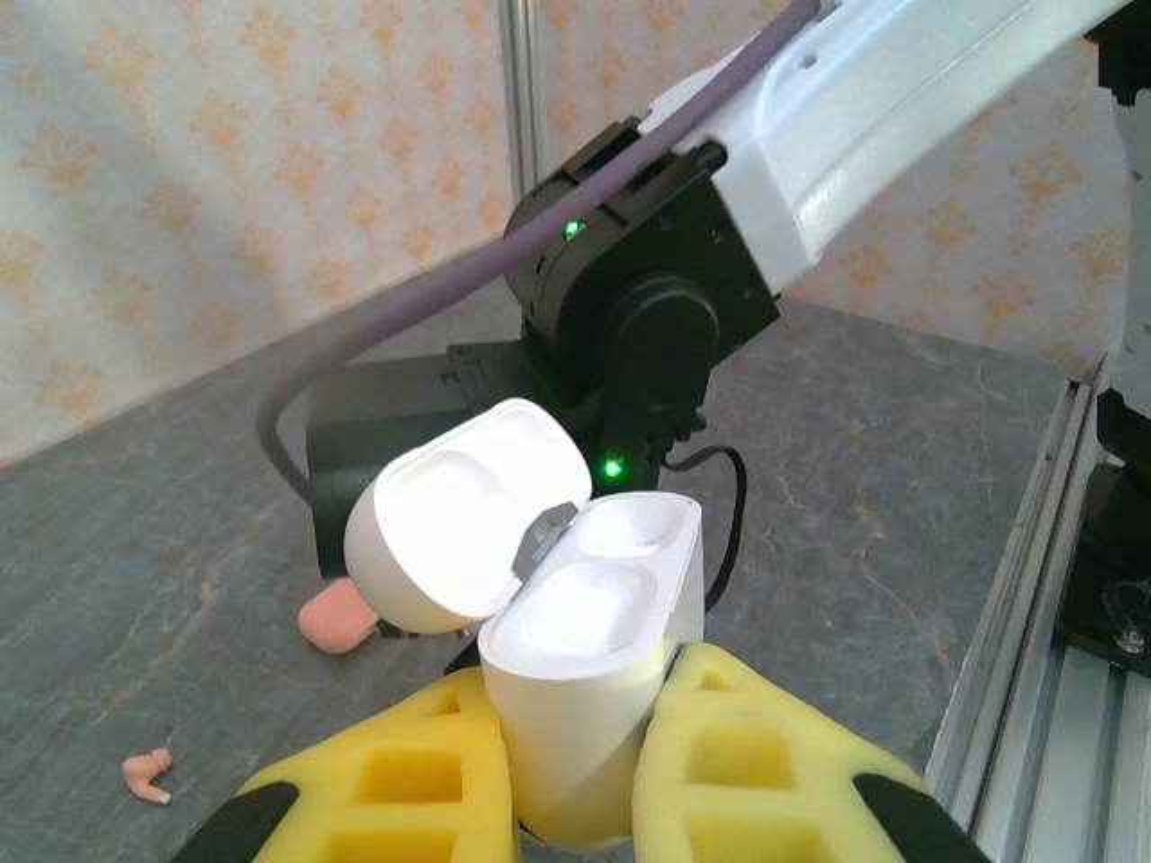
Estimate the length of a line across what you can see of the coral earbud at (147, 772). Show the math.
True size: about 2.3 cm
Endpoints: (147, 752), (147, 800)
Apparent size = 800 - 752 = 48 px
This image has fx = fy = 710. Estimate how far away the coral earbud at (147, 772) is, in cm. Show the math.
Depth = focal length * true size / apparent size = 710 * 2.3 / 48 = 34.0 cm
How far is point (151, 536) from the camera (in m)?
0.523
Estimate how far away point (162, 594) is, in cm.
47.6
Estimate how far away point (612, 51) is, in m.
0.857
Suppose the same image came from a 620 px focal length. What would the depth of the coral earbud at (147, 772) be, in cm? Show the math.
Depth = focal length * true size / apparent size = 620 * 2.3 / 48 = 29.7 cm
